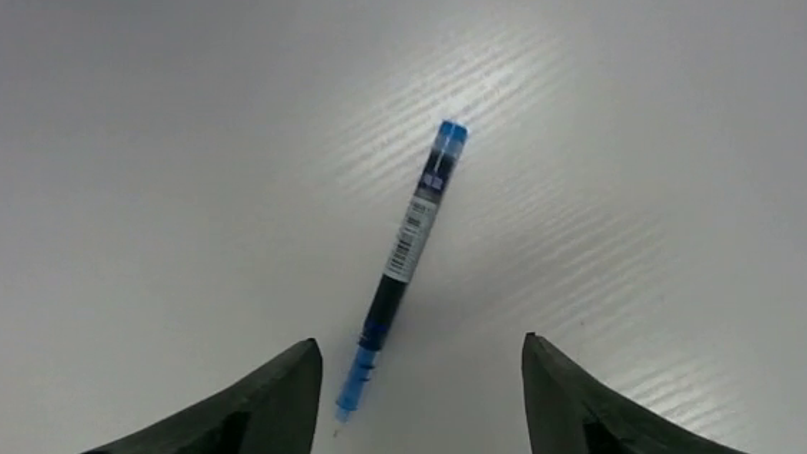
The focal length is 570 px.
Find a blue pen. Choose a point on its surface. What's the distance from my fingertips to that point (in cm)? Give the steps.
Where the fingertips would meet: at (420, 351), depth ≈ 14.9 cm
Blue pen: at (407, 252), depth ≈ 20.3 cm
Ahead = object depth − fingertip depth = 20.3 − 14.9 = 5.4 cm
Right of the fingertips ≈ -0.7 cm
Down from the fingertips ≈ -2.8 cm
Straight-line distance = √(ahead² + right² + down²) = √(5.4² + (-0.7)² + (-2.8)²) = 6.1 cm
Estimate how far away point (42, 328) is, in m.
0.22
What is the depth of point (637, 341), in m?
0.21
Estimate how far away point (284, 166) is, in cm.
20.5
